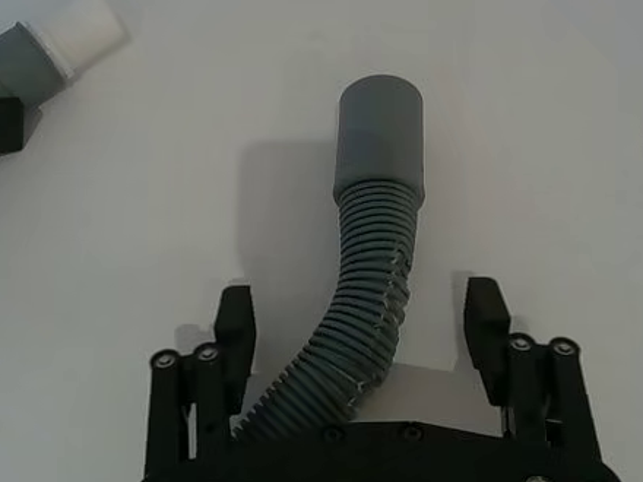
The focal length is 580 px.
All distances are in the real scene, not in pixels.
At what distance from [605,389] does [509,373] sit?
0.159 ft

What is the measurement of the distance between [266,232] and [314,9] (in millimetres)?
100

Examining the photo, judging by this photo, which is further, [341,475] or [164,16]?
[164,16]

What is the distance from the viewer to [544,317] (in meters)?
0.19

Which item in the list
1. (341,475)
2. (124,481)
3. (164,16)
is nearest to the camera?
(341,475)

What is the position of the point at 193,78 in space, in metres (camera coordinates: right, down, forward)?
(-0.052, -0.066, 0.233)

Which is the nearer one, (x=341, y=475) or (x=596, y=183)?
(x=341, y=475)

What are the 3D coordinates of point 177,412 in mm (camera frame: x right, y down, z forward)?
(-36, 44, 147)

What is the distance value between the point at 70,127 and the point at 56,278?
0.208 ft

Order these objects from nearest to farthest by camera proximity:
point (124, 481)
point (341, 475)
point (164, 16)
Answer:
1. point (341, 475)
2. point (124, 481)
3. point (164, 16)

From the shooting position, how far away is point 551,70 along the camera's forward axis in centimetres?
21.7

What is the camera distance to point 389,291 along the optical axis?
0.552 ft

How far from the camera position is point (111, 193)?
21.8 cm

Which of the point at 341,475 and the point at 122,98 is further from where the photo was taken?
the point at 122,98

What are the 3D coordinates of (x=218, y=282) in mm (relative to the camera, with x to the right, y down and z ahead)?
(-36, 14, 202)

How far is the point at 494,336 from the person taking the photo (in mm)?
163

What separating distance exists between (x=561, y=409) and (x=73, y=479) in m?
0.15

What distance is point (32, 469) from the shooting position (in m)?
0.19

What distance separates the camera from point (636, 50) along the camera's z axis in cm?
21.6

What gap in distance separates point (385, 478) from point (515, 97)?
159 millimetres

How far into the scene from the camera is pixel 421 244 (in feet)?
0.66

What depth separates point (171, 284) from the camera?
203mm

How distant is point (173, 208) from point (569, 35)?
0.549ft
